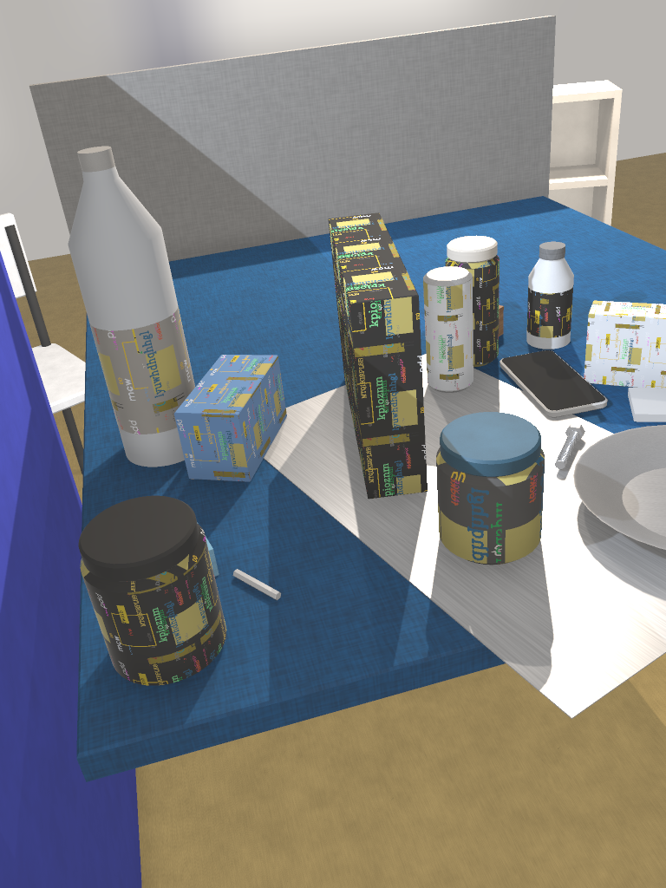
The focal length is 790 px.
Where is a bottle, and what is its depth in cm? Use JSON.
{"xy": [131, 310], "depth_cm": 74.2}
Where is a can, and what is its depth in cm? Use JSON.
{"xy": [448, 329], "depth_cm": 85.9}
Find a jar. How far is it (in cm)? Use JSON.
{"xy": [490, 487], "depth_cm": 59.8}
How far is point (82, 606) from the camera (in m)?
0.65
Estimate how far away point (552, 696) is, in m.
0.53
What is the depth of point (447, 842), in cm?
139.7
